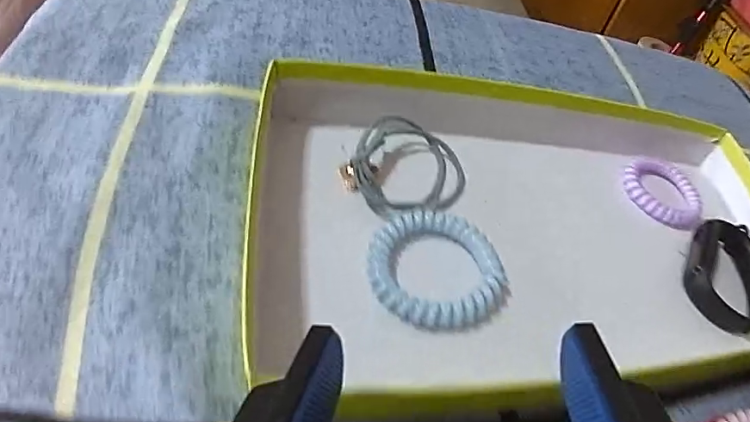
1. With the black wristband as the goal, is the required motion of the yellow-rimmed tray near 544,158 to the left or to the right in the image?
Right.
2. in this photo, which way does the blue coil have to slide to end up at the yellow-rimmed tray near 544,158: right or left?
Right.
3. Is the blue coil wider than 3 centimetres in width? Yes or no?
Yes.
